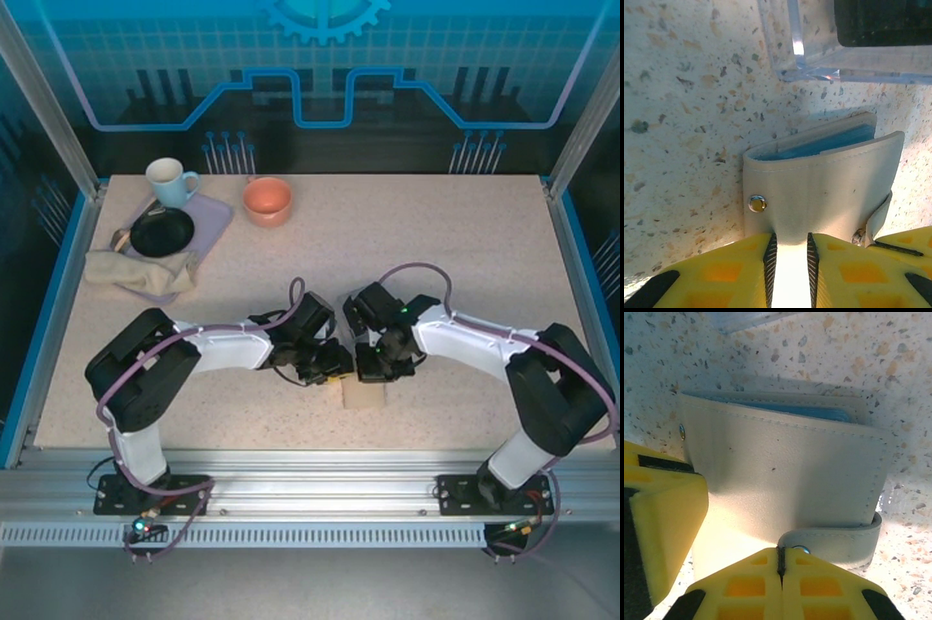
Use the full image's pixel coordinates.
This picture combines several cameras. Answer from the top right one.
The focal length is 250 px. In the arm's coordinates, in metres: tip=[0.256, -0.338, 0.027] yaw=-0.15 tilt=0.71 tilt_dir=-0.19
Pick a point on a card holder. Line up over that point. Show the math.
Card holder: at (830, 186)
Spot straight below the gripper: (789, 243)
Offset right in the image ≈ 0.018 m
Offset up in the image ≈ 0.019 m
Image right, in the arm's axes = (cos(yaw), sin(yaw)) = (cos(-0.15), sin(-0.15)) = (0.989, -0.149)
Image up, in the arm's axes = (-sin(yaw), cos(yaw)) = (0.149, 0.989)
Move = offset right * image right + offset up * image up = 0.018 * (0.989, -0.149) + 0.019 * (0.149, 0.989) = (0.021, 0.016) m
New position = tip + move = (0.256, -0.338) + (0.021, 0.016) = (0.277, -0.322) m
Distance to move = sqrt(0.021^2 + 0.016^2) = 0.026 m
Lined up before the move (within 0.02 m)? 0.026 >= 0.02, so no
